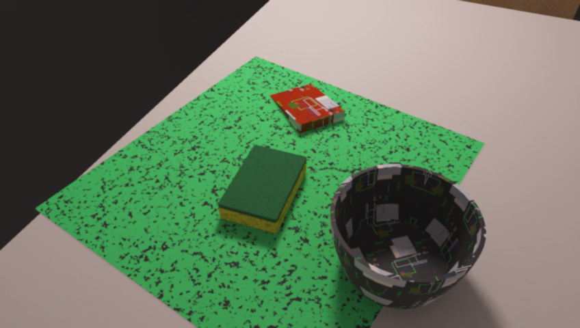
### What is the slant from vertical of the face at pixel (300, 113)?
81 degrees

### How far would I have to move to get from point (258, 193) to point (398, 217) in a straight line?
0.17 m

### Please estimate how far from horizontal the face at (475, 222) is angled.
84 degrees

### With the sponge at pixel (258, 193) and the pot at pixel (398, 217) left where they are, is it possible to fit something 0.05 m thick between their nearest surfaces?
yes

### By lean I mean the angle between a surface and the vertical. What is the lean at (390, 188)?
12 degrees

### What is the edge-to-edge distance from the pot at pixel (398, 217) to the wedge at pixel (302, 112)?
0.17 m

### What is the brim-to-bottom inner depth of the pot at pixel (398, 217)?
0.07 m

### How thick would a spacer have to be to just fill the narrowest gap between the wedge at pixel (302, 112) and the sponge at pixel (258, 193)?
0.07 m

